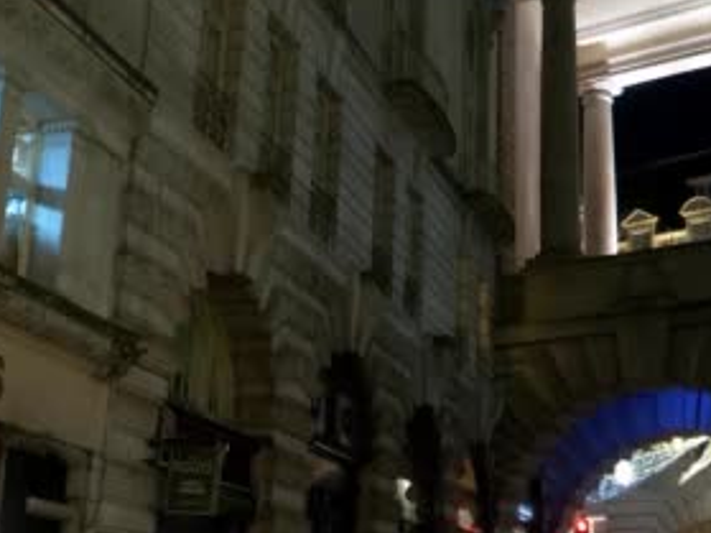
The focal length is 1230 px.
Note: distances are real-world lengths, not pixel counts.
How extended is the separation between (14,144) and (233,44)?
16.2 ft

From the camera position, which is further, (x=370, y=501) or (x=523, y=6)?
(x=523, y=6)

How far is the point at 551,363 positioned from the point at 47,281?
19.1m

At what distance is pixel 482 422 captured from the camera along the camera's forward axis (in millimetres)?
25274

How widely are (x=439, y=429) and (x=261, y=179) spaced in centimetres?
833

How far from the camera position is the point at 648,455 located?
4492 cm

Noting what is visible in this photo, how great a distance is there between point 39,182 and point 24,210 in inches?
13.0

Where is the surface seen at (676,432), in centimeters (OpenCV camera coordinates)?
(796, 412, 3085)

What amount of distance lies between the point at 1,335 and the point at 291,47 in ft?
25.5

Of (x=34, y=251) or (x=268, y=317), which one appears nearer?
(x=34, y=251)

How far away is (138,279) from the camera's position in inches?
507

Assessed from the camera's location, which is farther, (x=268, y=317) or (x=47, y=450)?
(x=268, y=317)

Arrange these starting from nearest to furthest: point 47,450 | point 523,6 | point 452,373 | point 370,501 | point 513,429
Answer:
point 47,450
point 370,501
point 452,373
point 513,429
point 523,6

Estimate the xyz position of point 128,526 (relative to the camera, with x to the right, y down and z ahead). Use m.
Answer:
(-2.27, 2.60, 12.19)

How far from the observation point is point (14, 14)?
1095 centimetres

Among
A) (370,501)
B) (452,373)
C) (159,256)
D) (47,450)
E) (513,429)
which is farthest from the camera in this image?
(513,429)

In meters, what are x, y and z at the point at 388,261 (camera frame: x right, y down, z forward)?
(0.54, -0.08, 20.49)

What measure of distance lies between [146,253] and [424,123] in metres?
9.57

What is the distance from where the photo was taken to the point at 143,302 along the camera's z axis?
12939 millimetres

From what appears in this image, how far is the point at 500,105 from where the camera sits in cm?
3074

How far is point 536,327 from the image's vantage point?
1161 inches

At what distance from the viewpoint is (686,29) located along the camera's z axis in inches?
1552

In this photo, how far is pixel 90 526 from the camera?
11.5 metres
